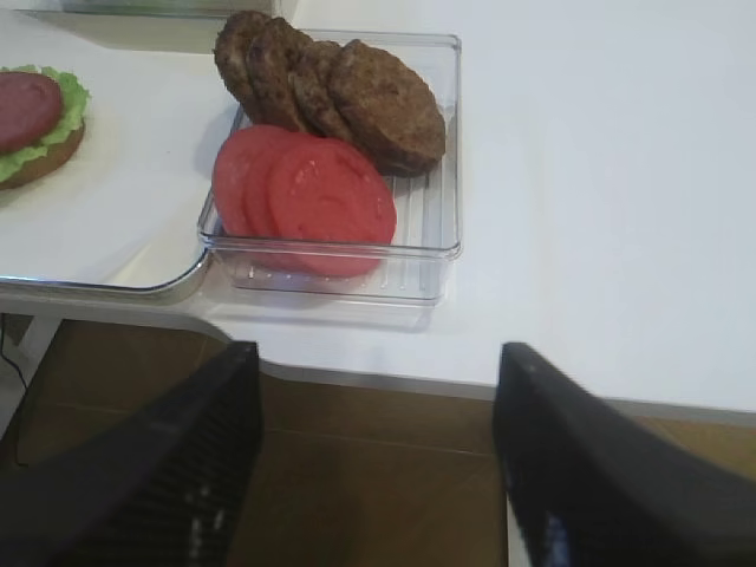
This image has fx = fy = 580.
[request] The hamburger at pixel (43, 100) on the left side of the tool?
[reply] Yes.
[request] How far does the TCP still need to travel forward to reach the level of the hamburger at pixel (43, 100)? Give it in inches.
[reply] 11.3
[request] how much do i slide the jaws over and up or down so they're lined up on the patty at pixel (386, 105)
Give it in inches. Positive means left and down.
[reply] [-0.2, -1.1]
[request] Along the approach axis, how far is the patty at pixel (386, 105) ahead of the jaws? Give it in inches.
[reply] 10.7
